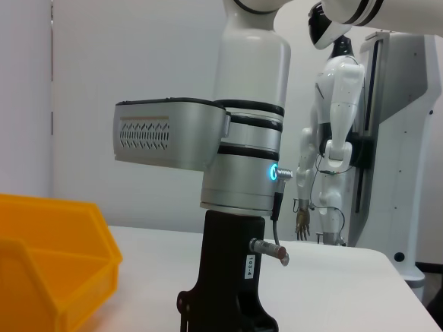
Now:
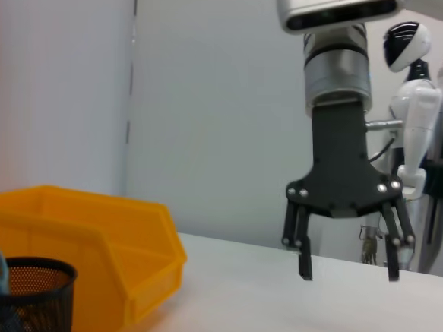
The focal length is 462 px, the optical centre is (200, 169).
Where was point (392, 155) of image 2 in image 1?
[320, 129]
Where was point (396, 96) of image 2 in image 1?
[322, 73]
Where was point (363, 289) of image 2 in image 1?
[300, 270]
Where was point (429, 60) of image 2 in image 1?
[351, 37]
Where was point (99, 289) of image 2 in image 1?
[24, 304]
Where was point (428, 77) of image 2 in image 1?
[351, 53]
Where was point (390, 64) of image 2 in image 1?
[315, 42]
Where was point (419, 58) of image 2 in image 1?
[342, 35]
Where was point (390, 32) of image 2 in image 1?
[314, 9]
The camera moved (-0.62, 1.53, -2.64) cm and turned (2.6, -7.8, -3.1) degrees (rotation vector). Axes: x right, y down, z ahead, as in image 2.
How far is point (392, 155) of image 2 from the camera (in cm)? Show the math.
Same point in image 1: (320, 129)
Lens distortion: small
Without the rotation = (320, 129) rotated by (-2.6, 7.8, 3.1) degrees = (391, 157)
Shift in y = 157 - 155 = 2 px, too small to triangulate
Depth ≈ 203.2 cm
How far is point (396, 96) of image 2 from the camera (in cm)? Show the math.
Same point in image 1: (322, 73)
Lens distortion: small
Without the rotation = (322, 73) rotated by (-2.6, 7.8, 3.1) degrees = (396, 99)
Shift in y = 99 - 96 = 3 px, too small to triangulate
Depth ≈ 193.9 cm
